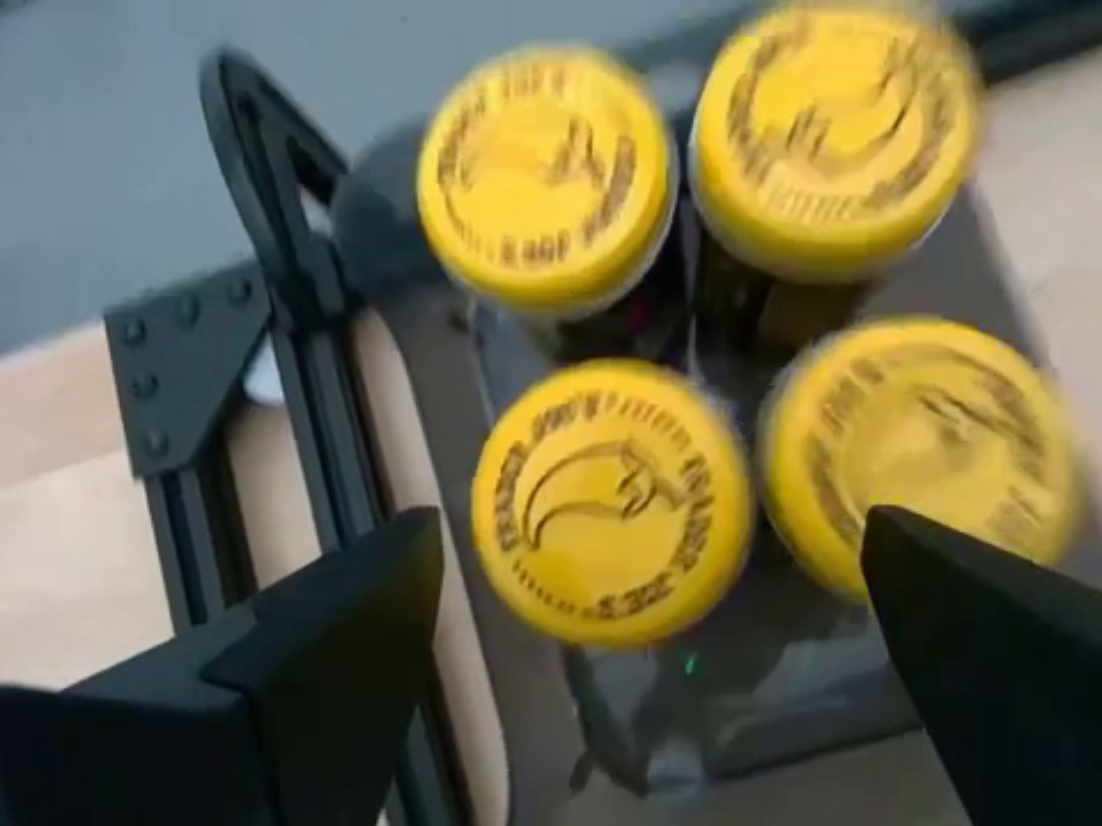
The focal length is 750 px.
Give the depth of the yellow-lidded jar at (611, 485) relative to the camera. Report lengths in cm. About 12.1 centimetres from the camera.
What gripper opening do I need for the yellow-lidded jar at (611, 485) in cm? Around 4.6 centimetres, I'd say.
